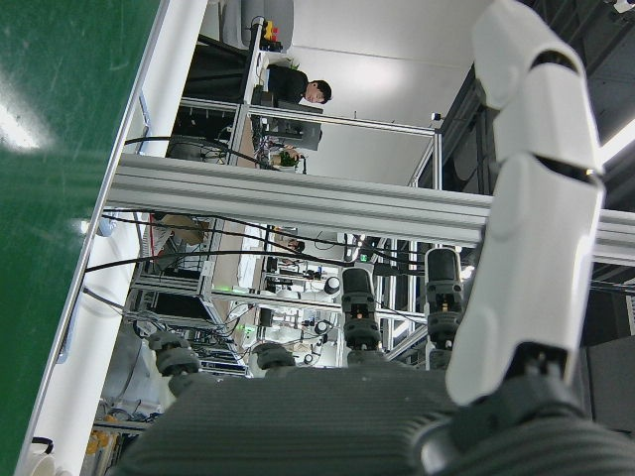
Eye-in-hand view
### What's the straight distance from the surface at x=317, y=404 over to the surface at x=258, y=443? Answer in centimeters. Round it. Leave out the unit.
2

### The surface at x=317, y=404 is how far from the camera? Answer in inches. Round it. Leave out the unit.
4

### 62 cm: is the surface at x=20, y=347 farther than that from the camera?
nope

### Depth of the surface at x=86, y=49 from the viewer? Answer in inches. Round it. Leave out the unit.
13

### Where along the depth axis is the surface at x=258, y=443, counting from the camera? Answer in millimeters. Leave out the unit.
91

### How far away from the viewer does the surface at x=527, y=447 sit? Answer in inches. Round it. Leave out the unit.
3

